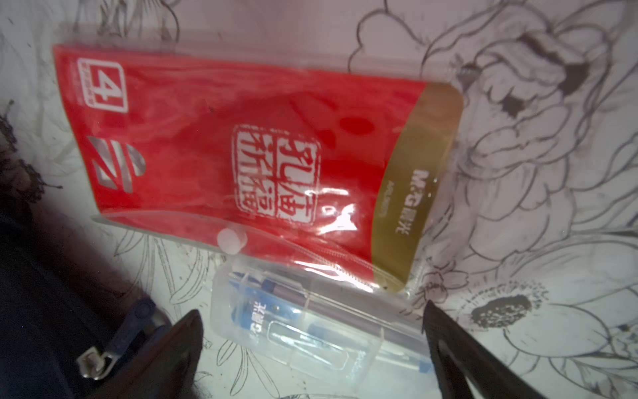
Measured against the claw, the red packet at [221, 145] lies left.
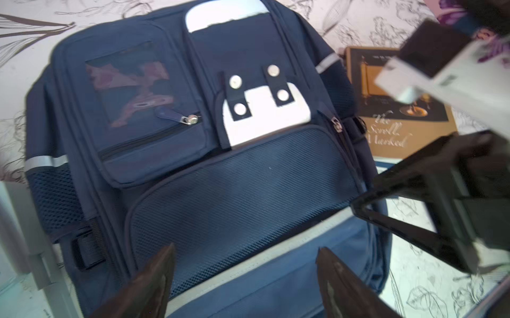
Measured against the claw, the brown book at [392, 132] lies right.
